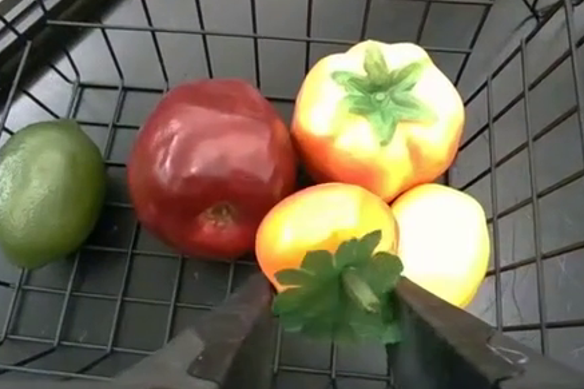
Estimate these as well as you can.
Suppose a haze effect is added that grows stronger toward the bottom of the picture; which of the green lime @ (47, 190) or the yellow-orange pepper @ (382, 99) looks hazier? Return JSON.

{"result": "the green lime"}

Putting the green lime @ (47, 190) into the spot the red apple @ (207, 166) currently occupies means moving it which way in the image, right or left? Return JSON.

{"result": "right"}

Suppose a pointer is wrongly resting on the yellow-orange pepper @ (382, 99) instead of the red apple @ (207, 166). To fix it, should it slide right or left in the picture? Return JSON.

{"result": "left"}

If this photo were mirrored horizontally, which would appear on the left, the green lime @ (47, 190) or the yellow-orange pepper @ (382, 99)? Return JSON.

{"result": "the yellow-orange pepper"}

